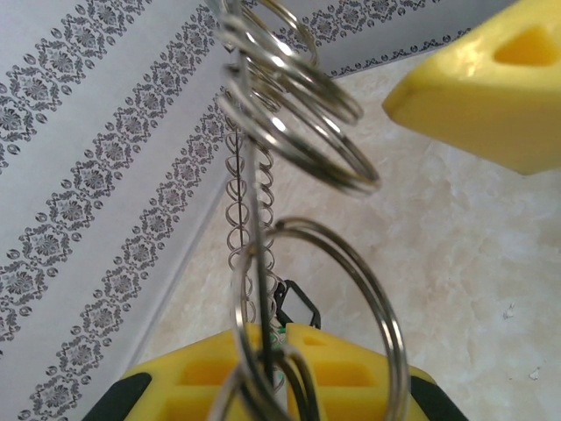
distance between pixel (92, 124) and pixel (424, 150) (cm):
51
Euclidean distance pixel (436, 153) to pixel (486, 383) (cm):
28
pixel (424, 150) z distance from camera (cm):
47
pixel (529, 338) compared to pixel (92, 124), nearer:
pixel (529, 338)
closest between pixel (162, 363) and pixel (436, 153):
pixel (162, 363)
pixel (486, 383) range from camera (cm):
29
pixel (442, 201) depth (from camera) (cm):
41
